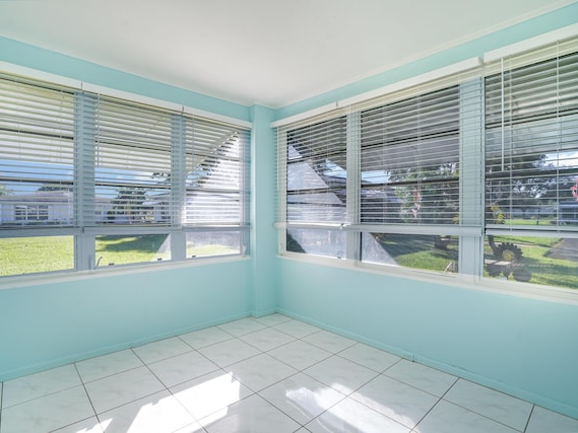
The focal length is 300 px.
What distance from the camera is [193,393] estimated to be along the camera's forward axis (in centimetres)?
220

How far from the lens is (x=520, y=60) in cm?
221

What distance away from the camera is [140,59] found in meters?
2.67

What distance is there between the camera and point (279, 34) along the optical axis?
2338 millimetres

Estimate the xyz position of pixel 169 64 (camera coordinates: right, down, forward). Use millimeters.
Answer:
(-1116, -1416, 2777)

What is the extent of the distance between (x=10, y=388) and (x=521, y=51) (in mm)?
4412

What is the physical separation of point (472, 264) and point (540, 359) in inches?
28.8

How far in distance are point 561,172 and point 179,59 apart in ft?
10.1

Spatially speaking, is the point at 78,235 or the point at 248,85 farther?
the point at 248,85

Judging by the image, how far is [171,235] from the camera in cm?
324

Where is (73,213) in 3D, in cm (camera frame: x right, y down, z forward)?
(-190, -3, 261)

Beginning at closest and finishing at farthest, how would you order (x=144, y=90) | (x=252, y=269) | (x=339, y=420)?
1. (x=339, y=420)
2. (x=144, y=90)
3. (x=252, y=269)

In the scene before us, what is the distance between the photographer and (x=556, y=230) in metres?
2.07

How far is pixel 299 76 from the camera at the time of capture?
3083mm

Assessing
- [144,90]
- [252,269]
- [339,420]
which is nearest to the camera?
[339,420]

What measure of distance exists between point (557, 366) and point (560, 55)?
208cm

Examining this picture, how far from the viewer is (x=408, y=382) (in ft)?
7.81

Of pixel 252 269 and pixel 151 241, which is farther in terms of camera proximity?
pixel 252 269

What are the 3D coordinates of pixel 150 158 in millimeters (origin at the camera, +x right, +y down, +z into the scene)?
(-1414, -592, 3047)

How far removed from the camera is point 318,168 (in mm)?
3535

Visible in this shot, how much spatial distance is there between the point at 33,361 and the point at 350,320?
2.84 metres

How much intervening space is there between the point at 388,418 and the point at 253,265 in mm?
2285
